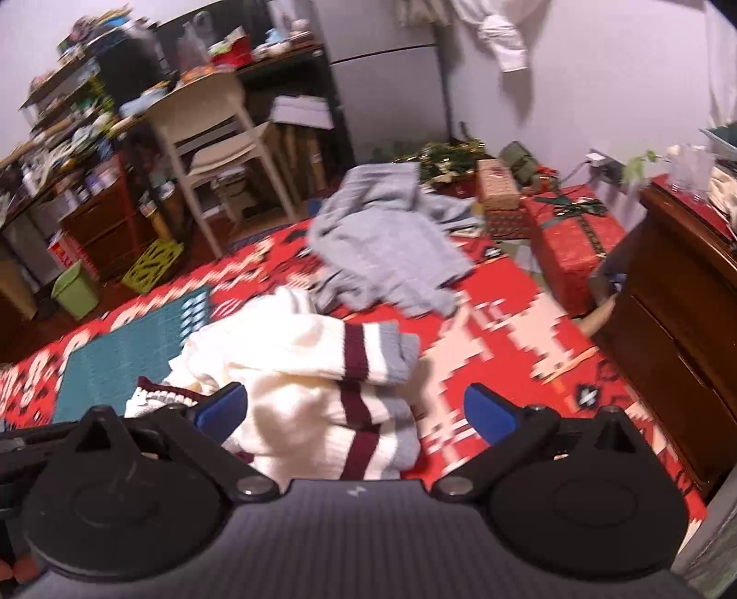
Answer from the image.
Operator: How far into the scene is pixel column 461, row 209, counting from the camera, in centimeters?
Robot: Roughly 38.2 centimeters from the viewpoint.
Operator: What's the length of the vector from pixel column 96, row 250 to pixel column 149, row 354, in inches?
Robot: Best guess: 66.4 inches.
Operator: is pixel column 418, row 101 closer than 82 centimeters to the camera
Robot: no
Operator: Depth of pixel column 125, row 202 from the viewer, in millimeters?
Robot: 1374 millimeters or so.
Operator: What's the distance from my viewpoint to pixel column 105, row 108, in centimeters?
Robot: I'd say 117.3 centimeters.
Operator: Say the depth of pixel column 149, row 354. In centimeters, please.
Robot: About 36.8 centimeters from the camera.
